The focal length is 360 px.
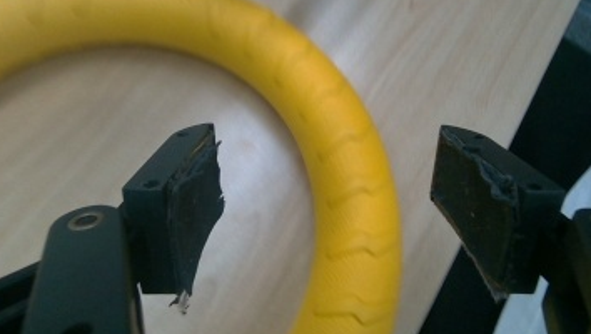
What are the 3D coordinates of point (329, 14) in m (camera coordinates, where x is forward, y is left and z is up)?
(0.248, -0.024, 0.106)

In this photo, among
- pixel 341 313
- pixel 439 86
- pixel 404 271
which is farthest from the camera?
pixel 439 86

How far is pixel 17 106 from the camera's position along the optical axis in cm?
21.0

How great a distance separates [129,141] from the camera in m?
0.208

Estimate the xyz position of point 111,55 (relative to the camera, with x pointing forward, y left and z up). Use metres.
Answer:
(0.225, 0.114, 0.069)

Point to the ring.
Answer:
(351, 181)

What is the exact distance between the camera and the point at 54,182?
198 millimetres

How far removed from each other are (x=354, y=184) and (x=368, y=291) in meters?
0.050

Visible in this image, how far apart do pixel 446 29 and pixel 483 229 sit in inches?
8.24

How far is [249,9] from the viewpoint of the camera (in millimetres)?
204

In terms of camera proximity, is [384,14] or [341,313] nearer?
[341,313]

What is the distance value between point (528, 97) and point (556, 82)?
39mm

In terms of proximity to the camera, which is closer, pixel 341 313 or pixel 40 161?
pixel 341 313

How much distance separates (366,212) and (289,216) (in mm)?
45

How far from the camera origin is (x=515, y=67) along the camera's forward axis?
24.3 centimetres

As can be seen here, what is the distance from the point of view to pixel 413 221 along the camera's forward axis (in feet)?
0.672

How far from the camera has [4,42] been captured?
0.198 metres

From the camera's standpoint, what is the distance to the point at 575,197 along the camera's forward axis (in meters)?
0.225
